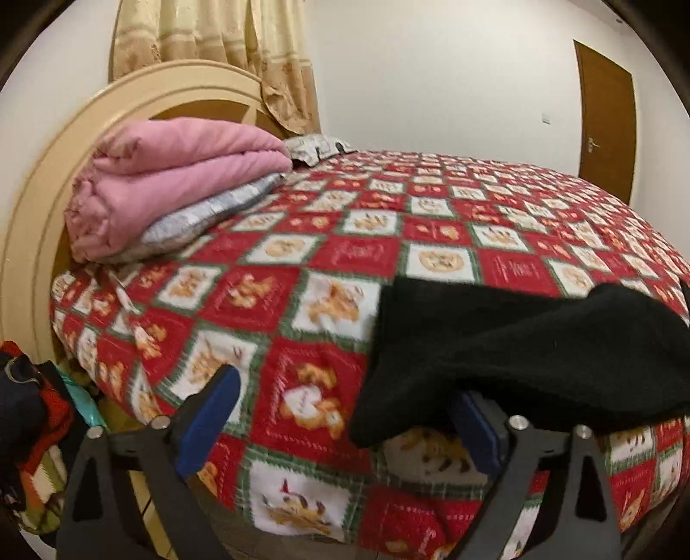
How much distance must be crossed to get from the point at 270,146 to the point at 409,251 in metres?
0.500

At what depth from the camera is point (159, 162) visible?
0.310 metres

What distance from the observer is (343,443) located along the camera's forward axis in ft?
0.478

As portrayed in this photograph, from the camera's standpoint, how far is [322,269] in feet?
0.904

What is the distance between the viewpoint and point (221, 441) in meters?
0.151

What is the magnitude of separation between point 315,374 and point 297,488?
0.081 m

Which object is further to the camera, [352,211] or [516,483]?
[352,211]

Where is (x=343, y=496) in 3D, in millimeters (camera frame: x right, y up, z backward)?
(3, -119, -122)

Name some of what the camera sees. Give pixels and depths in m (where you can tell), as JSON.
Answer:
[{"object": "grey pillow", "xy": [207, 215], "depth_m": 0.392}, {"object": "round cream headboard", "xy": [29, 240]}, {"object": "brown door", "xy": [606, 125]}, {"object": "folded pink blanket", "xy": [172, 185], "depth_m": 0.336}, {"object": "red patterned bedspread", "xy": [311, 254], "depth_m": 0.305}]

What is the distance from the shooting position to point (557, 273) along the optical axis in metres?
0.235

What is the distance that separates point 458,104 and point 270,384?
2.331 meters

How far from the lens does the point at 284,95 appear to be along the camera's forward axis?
109.6 centimetres

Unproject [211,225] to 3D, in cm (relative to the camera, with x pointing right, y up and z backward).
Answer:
(-22.2, 12.2, -42.1)

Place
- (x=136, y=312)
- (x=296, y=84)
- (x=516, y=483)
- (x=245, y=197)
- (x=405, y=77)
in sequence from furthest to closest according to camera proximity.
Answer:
(x=405, y=77)
(x=296, y=84)
(x=245, y=197)
(x=136, y=312)
(x=516, y=483)

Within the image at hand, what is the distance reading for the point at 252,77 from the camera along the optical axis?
878mm

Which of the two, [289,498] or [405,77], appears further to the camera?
[405,77]

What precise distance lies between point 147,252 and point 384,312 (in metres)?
0.367

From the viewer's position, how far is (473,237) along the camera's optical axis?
0.318 m
